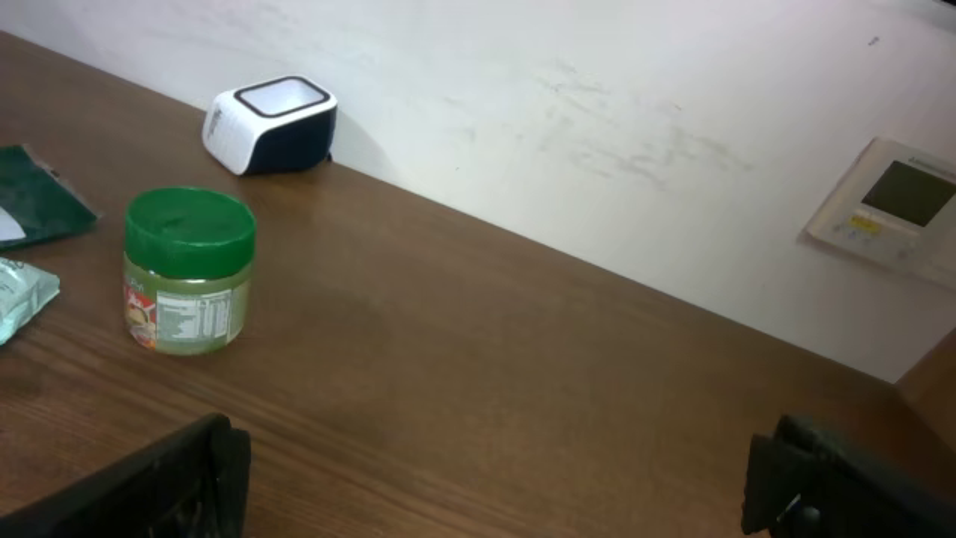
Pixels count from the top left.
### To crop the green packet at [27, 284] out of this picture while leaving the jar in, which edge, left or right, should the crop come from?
left

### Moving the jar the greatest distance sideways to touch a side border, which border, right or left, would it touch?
right

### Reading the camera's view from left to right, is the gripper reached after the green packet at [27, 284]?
yes

